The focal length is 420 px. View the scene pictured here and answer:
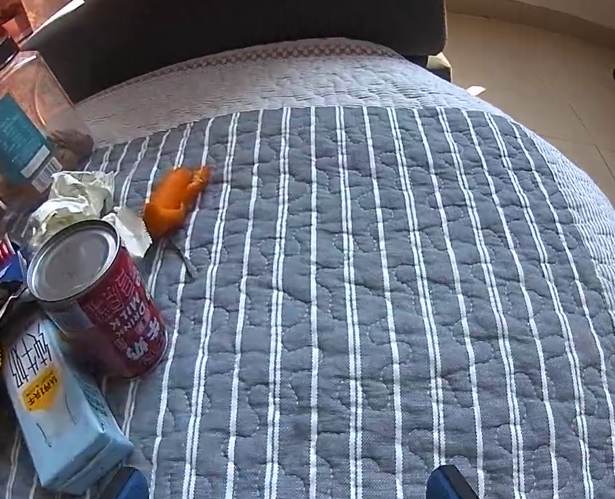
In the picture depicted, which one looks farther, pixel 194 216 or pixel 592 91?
pixel 592 91

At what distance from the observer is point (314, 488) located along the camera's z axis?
6.93 inches

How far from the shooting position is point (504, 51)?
1040 millimetres

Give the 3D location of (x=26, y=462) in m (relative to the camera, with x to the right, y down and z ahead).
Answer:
(-0.178, 0.121, 0.192)

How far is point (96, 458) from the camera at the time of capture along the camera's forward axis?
0.556ft

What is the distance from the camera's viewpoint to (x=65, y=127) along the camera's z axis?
334 mm

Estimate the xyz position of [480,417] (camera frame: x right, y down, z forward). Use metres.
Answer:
(0.091, 0.082, 0.190)

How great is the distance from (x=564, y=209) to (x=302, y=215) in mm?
193

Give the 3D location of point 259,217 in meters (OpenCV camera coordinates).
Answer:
(-0.033, -0.022, 0.289)

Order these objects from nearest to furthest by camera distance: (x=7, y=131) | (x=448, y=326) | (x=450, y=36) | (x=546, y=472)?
(x=546, y=472) → (x=448, y=326) → (x=7, y=131) → (x=450, y=36)

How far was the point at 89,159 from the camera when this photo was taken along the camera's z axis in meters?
0.369

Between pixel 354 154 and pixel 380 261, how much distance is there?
98 millimetres

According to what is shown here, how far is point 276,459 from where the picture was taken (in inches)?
7.41

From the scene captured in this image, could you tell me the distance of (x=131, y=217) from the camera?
0.880 feet

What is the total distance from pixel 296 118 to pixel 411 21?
0.222 meters

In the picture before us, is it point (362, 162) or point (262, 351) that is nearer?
point (262, 351)

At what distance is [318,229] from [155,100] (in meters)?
0.261

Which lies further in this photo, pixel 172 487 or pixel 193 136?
pixel 193 136

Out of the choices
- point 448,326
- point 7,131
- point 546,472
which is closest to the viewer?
point 546,472

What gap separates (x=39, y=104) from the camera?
29.7cm

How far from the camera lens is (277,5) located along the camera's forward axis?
0.417 m

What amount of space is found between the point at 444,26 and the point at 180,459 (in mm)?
506

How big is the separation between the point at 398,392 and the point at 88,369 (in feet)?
0.578
